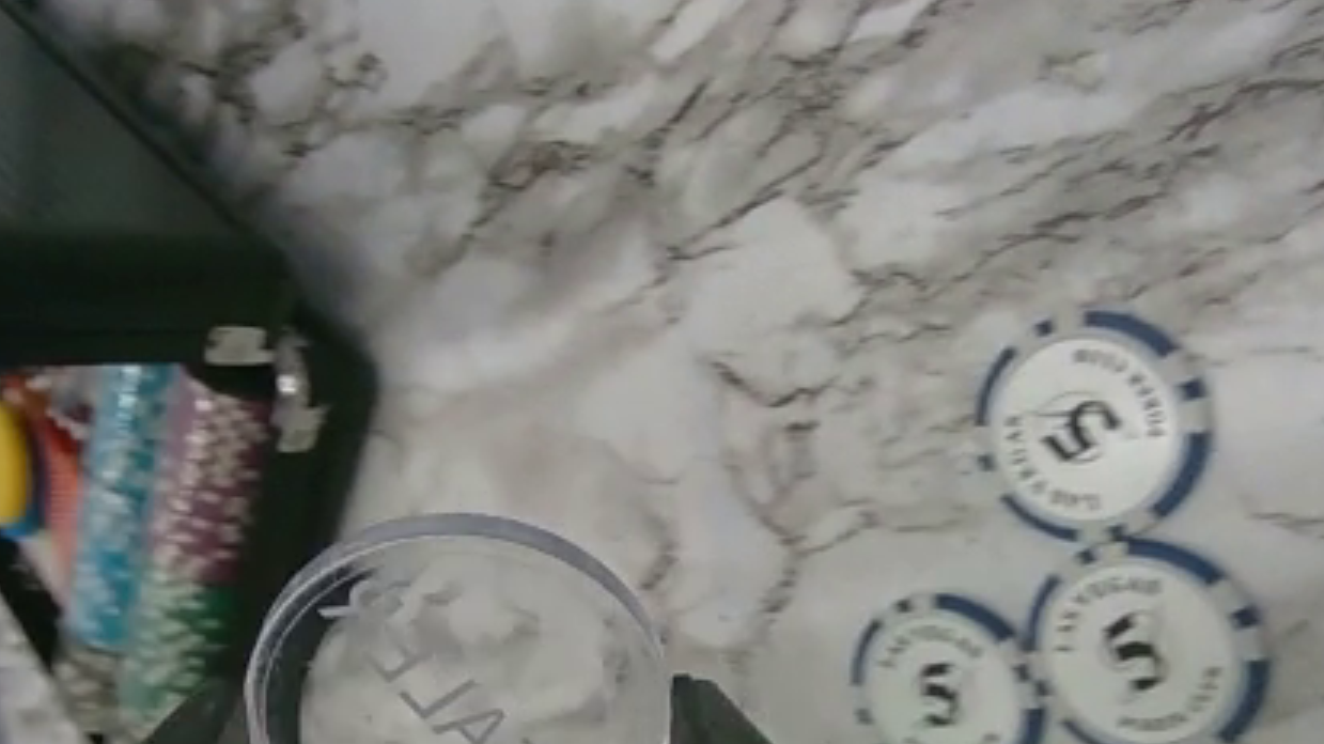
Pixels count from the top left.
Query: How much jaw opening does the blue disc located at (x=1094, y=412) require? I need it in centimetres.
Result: 3.9 cm
